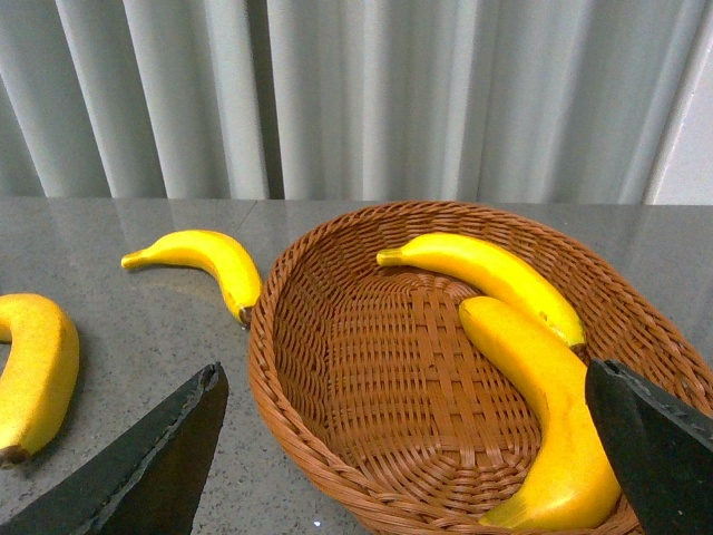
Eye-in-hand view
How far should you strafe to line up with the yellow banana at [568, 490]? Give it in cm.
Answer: About 8.4 cm to the right.
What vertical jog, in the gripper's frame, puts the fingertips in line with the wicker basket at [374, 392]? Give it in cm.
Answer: Go 14.8 cm down.
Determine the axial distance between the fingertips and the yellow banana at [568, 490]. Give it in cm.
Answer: I'd say 4.3 cm.
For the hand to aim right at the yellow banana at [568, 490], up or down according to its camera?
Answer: Go down to aim at the yellow banana at [568, 490].
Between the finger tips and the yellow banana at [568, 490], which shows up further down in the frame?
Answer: In the frame, the yellow banana at [568, 490] appears further down.
